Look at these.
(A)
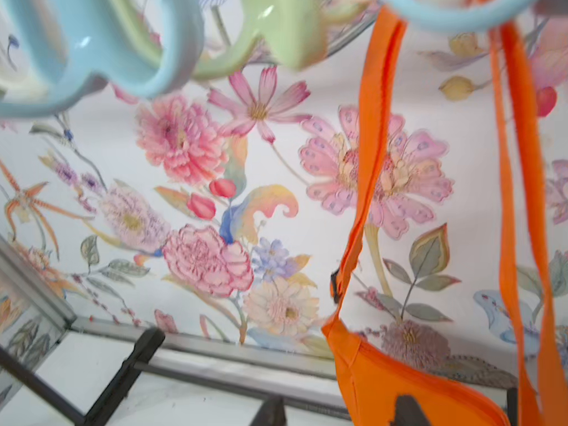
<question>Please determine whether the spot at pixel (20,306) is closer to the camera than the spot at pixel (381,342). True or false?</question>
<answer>false</answer>
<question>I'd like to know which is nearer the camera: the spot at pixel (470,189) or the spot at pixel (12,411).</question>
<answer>The spot at pixel (470,189) is closest.</answer>
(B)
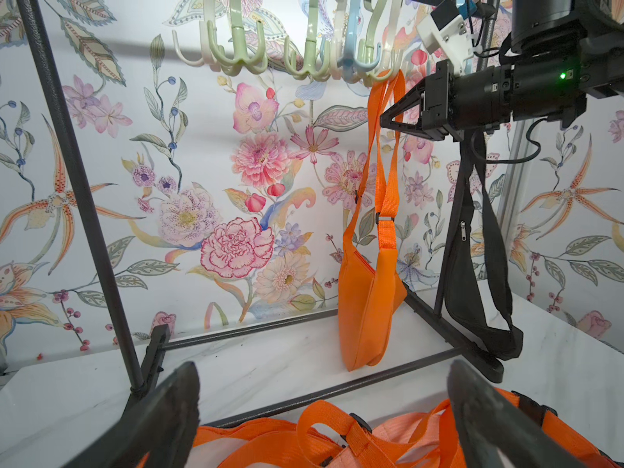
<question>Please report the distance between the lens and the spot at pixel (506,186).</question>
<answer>I'd say 0.729 m.</answer>
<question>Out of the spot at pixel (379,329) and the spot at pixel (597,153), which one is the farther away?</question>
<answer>The spot at pixel (597,153) is deeper.</answer>
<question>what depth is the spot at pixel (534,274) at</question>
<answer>It's roughly 0.696 m from the lens.</answer>
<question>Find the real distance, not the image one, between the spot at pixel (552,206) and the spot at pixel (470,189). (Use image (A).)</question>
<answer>That's roughly 0.070 m.</answer>
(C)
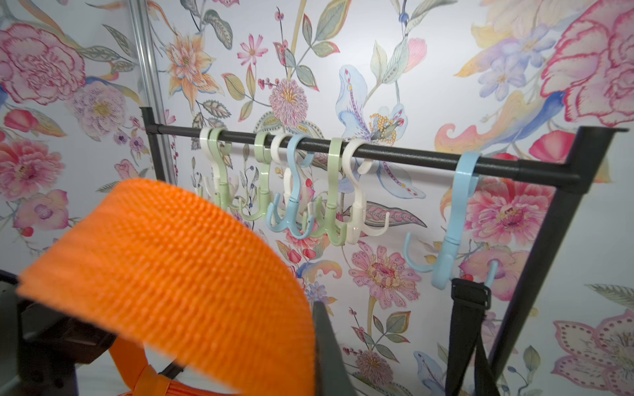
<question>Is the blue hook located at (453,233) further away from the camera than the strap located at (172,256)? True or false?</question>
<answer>true</answer>
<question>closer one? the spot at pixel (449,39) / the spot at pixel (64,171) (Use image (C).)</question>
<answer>Looks like the spot at pixel (449,39).</answer>
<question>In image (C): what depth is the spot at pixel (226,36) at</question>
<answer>Somewhere near 0.528 m.</answer>
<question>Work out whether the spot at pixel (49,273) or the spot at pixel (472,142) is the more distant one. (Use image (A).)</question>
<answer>It would be the spot at pixel (49,273).</answer>
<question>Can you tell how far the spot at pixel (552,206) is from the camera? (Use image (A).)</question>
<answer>The depth is 0.295 m.</answer>
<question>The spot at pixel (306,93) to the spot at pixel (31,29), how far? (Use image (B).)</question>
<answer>It comes to 0.387 m.</answer>
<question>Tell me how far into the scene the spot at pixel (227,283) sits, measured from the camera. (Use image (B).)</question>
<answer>That's 0.602 m.</answer>
